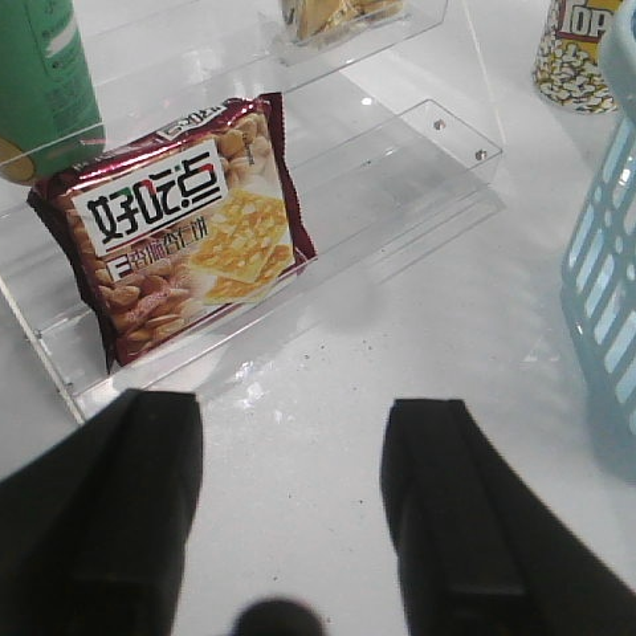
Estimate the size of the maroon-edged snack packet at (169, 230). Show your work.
True size ≈ 13.5 cm
Endpoints: (75, 276), (288, 174)
Size in the image = √((288 − 75)² + (276 − 174)²) = 236 px
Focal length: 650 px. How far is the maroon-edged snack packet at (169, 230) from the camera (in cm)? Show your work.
Distance = focal length × true size / size in the image = 650 × 13.5 / 236 = 37.2 cm
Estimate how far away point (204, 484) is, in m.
0.353
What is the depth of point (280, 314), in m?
0.423
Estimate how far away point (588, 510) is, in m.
0.352
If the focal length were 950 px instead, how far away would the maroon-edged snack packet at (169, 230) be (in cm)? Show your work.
Distance = focal length × true size / size in the image = 950 × 13.5 / 236 = 54.3 cm
